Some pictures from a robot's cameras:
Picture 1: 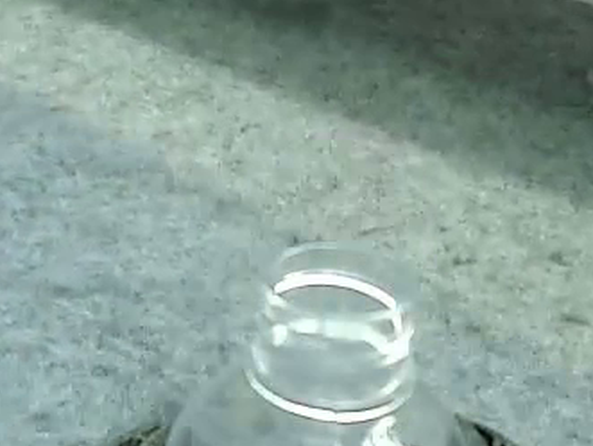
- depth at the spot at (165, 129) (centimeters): 32.5
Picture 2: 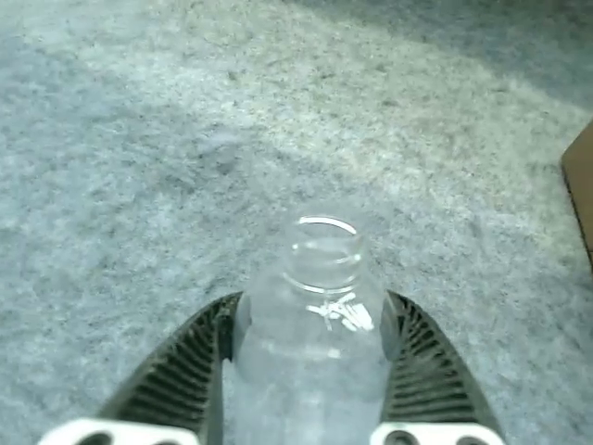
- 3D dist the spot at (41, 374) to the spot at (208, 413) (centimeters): 13.1
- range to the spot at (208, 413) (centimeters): 8.2
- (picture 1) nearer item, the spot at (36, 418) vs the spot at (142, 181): spot at (36, 418)
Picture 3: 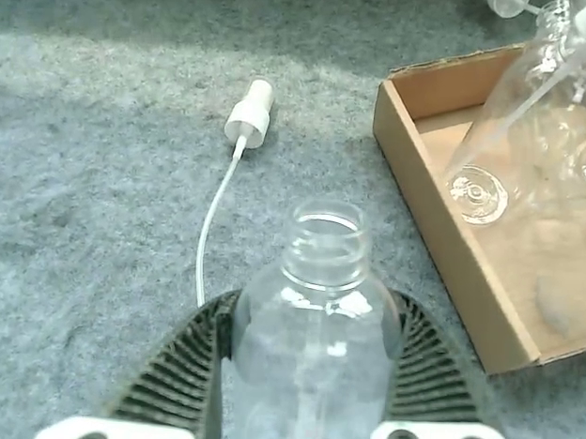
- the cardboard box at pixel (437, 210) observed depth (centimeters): 20.1
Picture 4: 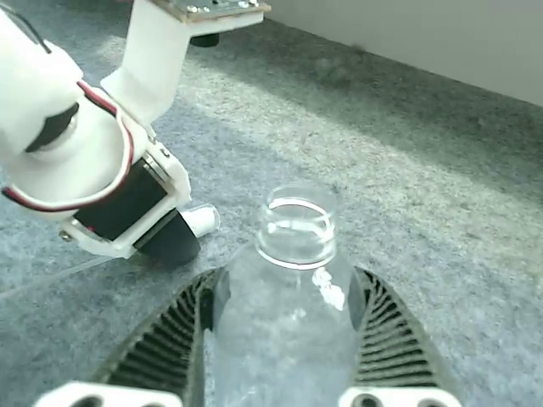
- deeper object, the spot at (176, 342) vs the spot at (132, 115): spot at (132, 115)
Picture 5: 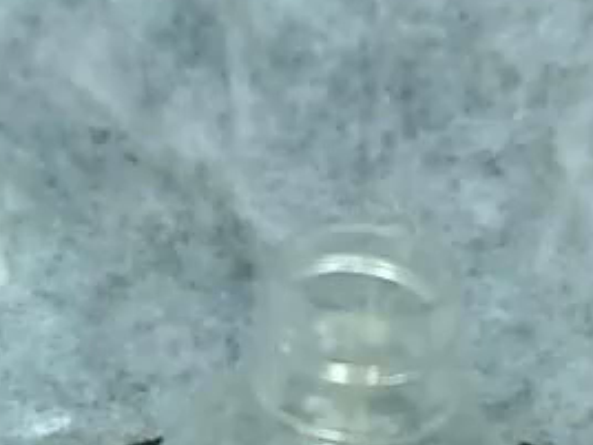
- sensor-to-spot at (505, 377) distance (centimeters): 11.5
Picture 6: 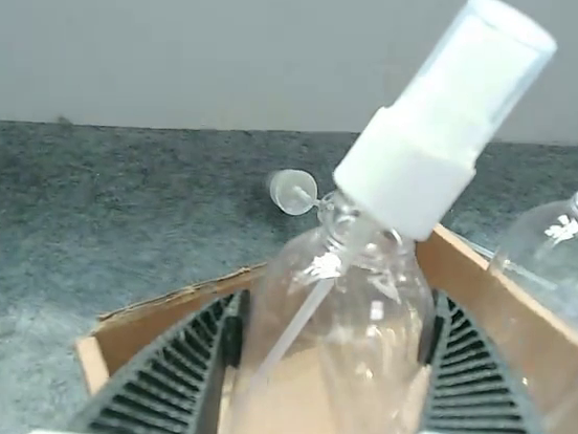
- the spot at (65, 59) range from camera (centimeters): 30.0
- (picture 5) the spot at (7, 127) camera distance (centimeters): 10.7
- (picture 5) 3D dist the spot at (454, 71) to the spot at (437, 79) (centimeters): 0.2
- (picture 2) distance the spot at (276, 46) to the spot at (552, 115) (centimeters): 17.0
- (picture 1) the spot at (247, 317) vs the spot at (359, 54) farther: spot at (359, 54)
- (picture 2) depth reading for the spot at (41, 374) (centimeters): 17.3
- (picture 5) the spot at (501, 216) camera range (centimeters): 10.8
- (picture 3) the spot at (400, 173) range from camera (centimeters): 23.2
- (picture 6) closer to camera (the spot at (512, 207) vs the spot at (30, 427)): spot at (30, 427)
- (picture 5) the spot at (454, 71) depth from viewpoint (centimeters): 10.1
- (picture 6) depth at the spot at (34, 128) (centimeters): 31.1
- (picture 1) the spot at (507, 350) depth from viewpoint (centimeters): 24.9
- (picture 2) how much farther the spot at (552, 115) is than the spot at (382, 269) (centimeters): 4.6
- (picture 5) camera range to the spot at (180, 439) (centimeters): 11.8
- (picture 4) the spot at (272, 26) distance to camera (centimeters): 48.9
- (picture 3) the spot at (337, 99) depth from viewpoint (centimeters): 27.0
